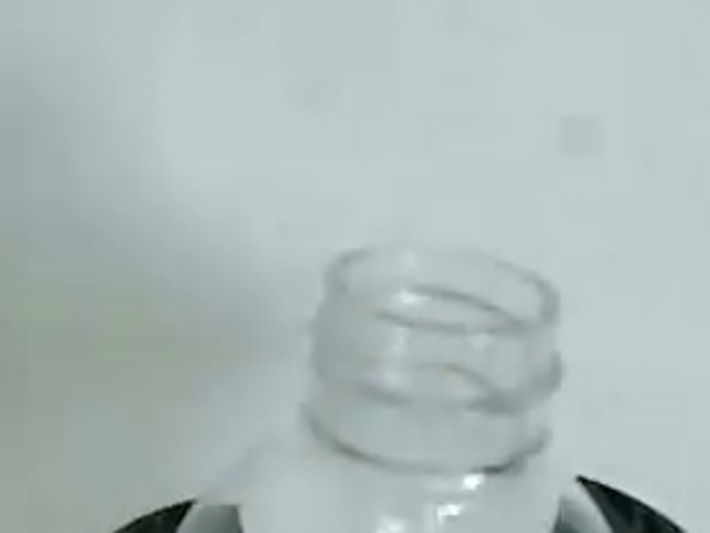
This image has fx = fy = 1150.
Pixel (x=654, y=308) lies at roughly 171 mm from the camera.
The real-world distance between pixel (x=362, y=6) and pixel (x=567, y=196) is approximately 39 mm.
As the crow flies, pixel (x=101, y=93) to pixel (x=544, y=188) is 61 mm.
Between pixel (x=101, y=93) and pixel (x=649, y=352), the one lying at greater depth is pixel (x=649, y=352).
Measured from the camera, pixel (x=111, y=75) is 145 mm away.
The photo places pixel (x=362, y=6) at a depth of 152 mm.
